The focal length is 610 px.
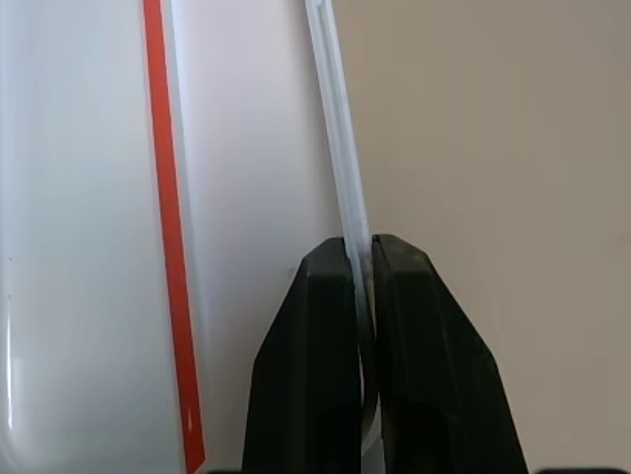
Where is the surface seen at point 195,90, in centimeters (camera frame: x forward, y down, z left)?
(14.3, -3.4, 2.8)

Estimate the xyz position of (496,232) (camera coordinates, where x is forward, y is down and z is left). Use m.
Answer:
(0.137, -0.001, -0.041)

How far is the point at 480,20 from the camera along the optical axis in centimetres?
15.3

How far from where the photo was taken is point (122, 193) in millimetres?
137

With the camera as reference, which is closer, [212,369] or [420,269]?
[420,269]

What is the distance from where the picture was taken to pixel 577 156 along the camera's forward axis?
0.141m

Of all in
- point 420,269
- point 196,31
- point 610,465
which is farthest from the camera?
point 196,31

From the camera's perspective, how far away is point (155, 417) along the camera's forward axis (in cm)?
12.3

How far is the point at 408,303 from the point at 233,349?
0.156 feet

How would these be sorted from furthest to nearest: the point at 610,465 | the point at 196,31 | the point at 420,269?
the point at 196,31 → the point at 610,465 → the point at 420,269

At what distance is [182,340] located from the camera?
0.417 ft

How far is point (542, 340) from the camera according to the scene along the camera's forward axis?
13.0 centimetres

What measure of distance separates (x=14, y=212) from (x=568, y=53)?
0.447 feet

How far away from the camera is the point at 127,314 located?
0.129 m

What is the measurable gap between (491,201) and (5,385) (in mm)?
113

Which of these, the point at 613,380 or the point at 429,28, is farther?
the point at 429,28

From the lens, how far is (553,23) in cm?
15.2

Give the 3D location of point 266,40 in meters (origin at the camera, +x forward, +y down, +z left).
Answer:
(0.143, -0.046, 0.012)

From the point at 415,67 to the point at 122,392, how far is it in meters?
0.101

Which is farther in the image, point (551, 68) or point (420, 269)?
point (551, 68)

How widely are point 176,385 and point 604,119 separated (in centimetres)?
11.4

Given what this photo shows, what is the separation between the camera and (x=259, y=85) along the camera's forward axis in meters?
0.140

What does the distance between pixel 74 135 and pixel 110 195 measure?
0.018m
